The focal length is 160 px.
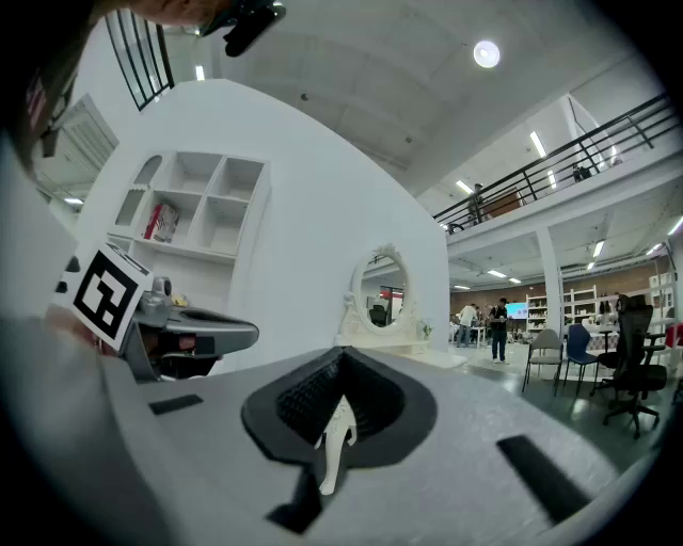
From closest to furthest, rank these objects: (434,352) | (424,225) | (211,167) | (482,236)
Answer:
(211,167) < (434,352) < (424,225) < (482,236)

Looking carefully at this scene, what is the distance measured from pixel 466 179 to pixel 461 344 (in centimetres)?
576.6

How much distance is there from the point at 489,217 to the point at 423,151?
2.98 metres

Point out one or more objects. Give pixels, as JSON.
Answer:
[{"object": "oval mirror", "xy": [379, 293]}]

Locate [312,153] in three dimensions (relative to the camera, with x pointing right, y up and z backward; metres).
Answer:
(-0.286, 1.047, -1.262)

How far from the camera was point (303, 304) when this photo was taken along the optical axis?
3.382ft

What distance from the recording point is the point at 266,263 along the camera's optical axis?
985 millimetres

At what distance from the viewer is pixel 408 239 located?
58.18 inches

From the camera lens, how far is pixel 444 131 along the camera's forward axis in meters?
3.29

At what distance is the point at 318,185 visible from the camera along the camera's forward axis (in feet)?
4.03

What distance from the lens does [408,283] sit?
131.3 cm

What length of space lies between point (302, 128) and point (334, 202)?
92.1 centimetres

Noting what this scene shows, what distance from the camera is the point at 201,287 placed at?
2.513 ft

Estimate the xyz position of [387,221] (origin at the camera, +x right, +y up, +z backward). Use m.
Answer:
(0.411, 0.433, -1.425)

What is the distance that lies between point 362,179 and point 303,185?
22.82 inches

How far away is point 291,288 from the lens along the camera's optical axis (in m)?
1.02

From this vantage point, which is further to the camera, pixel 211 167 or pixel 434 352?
pixel 434 352

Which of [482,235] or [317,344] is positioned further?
[482,235]
